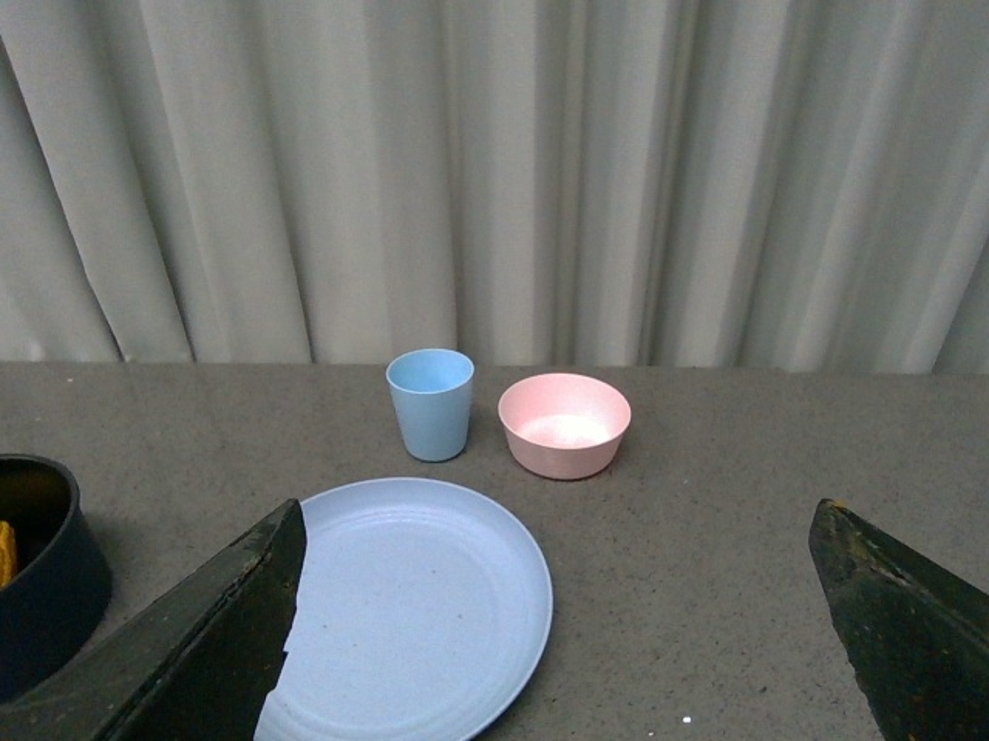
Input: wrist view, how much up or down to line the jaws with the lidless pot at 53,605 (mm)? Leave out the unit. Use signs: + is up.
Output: -236
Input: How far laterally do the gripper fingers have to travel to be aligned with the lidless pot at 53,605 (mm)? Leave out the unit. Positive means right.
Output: -277
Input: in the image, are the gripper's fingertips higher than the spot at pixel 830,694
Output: yes
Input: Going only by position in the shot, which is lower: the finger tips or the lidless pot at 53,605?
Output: the lidless pot at 53,605
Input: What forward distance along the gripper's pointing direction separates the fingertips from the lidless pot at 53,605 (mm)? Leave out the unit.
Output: 174
